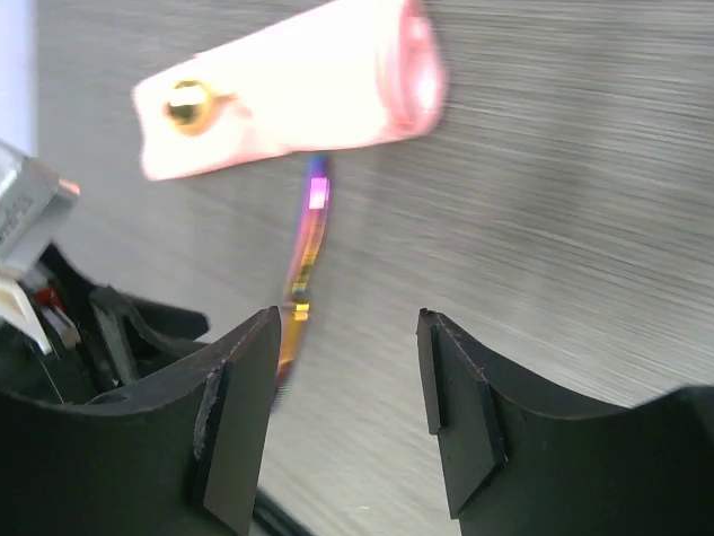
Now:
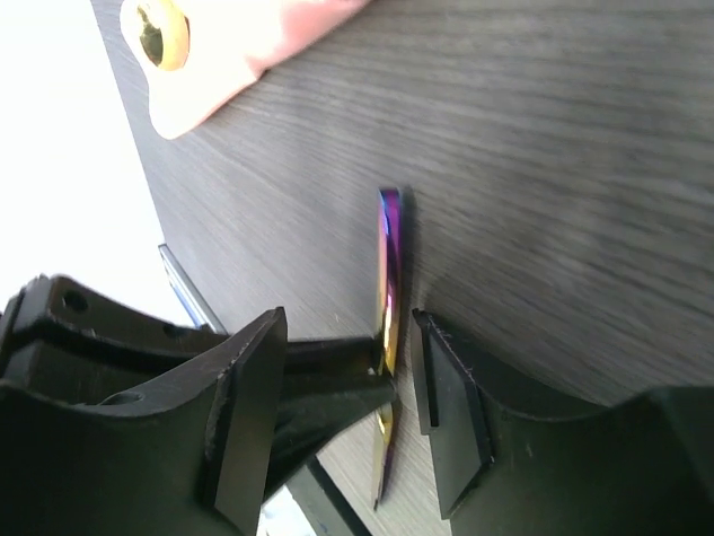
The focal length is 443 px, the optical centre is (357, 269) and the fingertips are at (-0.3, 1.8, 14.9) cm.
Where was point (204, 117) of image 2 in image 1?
[208, 170]
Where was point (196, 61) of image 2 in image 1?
[221, 132]
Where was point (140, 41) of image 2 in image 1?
[168, 107]
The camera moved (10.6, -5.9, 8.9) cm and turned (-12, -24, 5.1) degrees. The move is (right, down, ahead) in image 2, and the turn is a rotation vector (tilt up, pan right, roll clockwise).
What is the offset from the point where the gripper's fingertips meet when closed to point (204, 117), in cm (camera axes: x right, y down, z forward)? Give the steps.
Match in image 1: (208, 170)
Lens distortion: small
Corrected for the turn = (208, 170) rotated by (12, 24, -5.1) degrees = (383, 80)
Disparity in x = 383 - 204 = 179 px
Pixels from centre = 383 - 357 = 26 px
Depth = (focal length * move right - pixels from centre * move ahead) / disparity = (443 * 10.6 - 26 * 8.9) / 179 = (4695.8 - 231.4) / 179 = 4464.4 / 179 = 24.9 cm
Right of the camera = (x - centre x) * depth / focal length = (204 - 357) * 24.9 / 443 = -8.6 cm
Down from the camera = (y - centre y) * depth / focal length = (117 - 269) * 24.9 / 443 = -8.5 cm
From the fingertips = (right, down, depth) - fingertips = (-8.6, -8.5, 24.9) - (-0.3, 1.8, 14.9) = (-8.3, -10.3, 10.0) cm
Between the fingers? no
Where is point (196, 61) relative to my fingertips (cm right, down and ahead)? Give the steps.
Match in image 1: (221, 132)
Lens distortion: small
Corrected for the turn = (221, 132) rotated by (12, 24, -5.1) degrees = (391, 35)
Disparity in x = 391 - 196 = 195 px
Pixels from centre = 391 - 357 = 34 px
Depth = (focal length * move right - pixels from centre * move ahead) / disparity = (443 * 10.6 - 34 * 8.9) / 195 = (4695.8 - 302.6) / 195 = 4393.2 / 195 = 22.5 cm
Right of the camera = (x - centre x) * depth / focal length = (196 - 357) * 22.5 / 443 = -8.2 cm
Down from the camera = (y - centre y) * depth / focal length = (61 - 269) * 22.5 / 443 = -10.6 cm
From the fingertips = (right, down, depth) - fingertips = (-8.2, -10.6, 22.5) - (-0.3, 1.8, 14.9) = (-7.9, -12.4, 7.6) cm
Between the fingers? no
